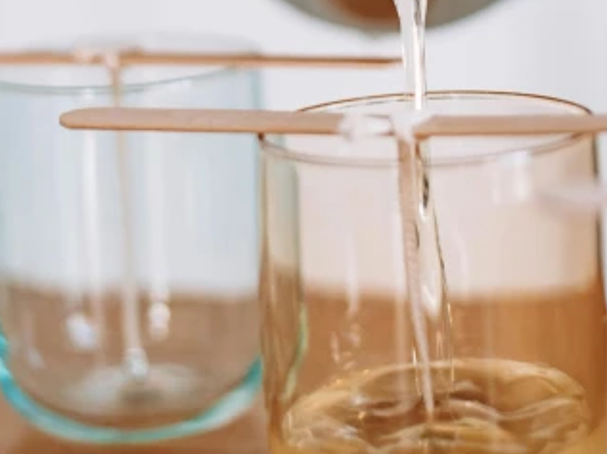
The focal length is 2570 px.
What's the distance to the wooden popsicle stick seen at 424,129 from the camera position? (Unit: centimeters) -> 52.1 cm.
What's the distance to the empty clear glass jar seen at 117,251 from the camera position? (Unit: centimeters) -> 61.7 cm.
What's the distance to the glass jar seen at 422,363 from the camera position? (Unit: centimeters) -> 52.7 cm.
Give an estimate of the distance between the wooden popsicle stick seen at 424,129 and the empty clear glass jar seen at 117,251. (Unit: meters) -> 0.125 m.
